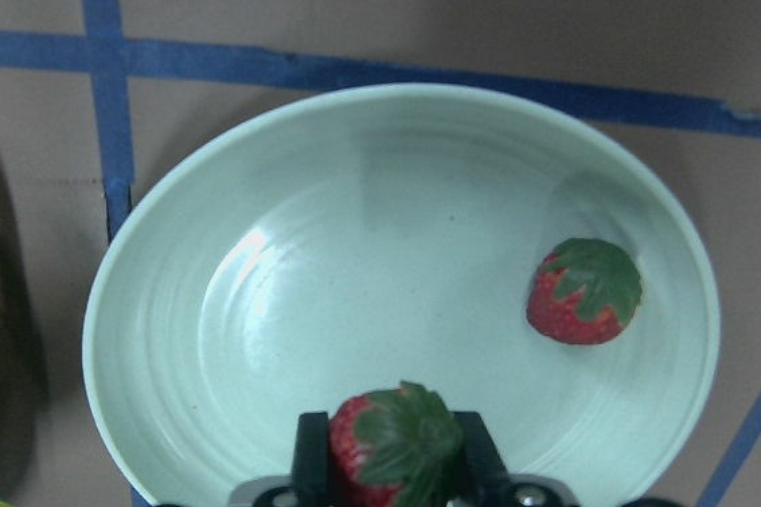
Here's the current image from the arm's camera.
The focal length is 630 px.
<question>The plate at (350, 245) is the target. Which way does the small red strawberry at (585, 296) have to move in the image to reach it, right or left?</question>
<answer>Left</answer>
<question>Would the gripper, opening to 7.1 cm, be too small for the small red strawberry at (585, 296)? Yes or no?</question>
<answer>No</answer>
